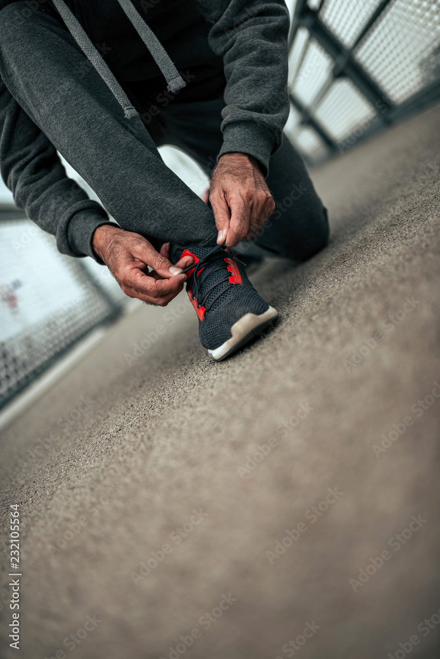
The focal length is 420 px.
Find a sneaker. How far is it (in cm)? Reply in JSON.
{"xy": [224, 300], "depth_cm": 62.5}
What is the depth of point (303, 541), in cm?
40.0
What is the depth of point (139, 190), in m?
0.708
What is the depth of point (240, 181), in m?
0.645
